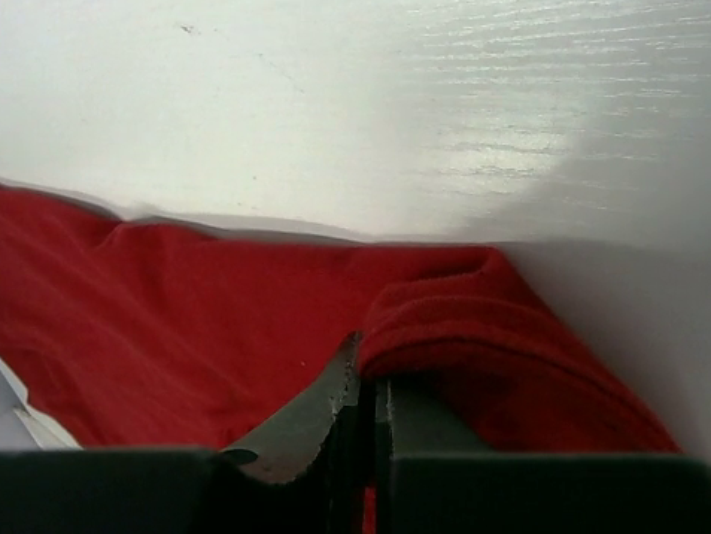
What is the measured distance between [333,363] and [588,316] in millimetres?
57

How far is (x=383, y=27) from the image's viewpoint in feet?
0.409

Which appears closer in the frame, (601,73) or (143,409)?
(601,73)

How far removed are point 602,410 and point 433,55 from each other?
3.32 inches

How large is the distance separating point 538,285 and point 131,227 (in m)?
0.180

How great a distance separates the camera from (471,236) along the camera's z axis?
0.138 meters

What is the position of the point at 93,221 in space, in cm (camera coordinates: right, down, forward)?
(-12.2, -2.1, 28.2)

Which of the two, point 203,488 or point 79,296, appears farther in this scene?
point 79,296

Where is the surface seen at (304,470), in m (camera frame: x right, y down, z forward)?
(-0.006, 0.023, 0.067)

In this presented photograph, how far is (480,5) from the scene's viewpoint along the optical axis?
0.353 feet

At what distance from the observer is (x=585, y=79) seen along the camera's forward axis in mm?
102

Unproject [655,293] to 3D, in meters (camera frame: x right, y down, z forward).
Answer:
(0.060, 0.005, 0.113)

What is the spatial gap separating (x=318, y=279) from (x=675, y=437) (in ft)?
0.344

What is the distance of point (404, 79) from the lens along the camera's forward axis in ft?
0.420

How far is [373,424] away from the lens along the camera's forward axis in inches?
3.48

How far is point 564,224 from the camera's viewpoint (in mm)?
120

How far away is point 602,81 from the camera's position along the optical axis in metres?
0.100

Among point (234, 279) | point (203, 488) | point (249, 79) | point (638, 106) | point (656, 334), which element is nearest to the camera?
point (203, 488)

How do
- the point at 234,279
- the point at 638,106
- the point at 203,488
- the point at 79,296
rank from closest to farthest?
the point at 203,488
the point at 638,106
the point at 234,279
the point at 79,296

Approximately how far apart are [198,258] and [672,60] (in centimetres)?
17.5

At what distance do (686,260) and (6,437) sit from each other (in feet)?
3.039

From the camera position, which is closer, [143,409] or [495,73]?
[495,73]

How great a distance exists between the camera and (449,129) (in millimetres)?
127
